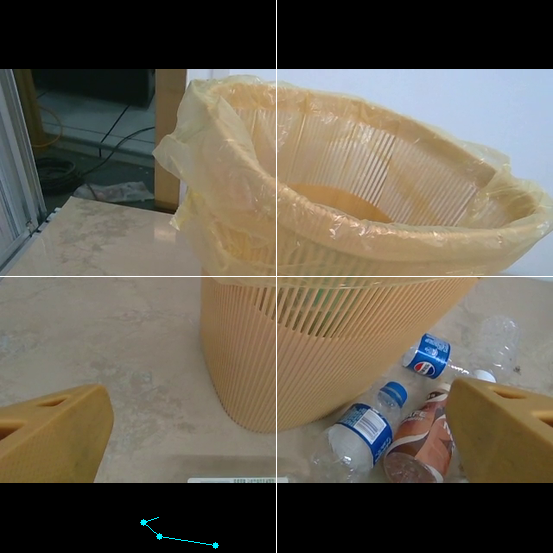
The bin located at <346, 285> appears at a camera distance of 19.9 centimetres.
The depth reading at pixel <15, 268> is 47.0 centimetres.
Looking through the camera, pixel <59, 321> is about 42.6 centimetres away.
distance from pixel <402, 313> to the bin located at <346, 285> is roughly 7.3 centimetres
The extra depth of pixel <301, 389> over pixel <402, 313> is 6.1 centimetres.
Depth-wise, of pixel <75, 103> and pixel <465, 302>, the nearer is pixel <465, 302>.
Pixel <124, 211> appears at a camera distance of 62.2 centimetres.
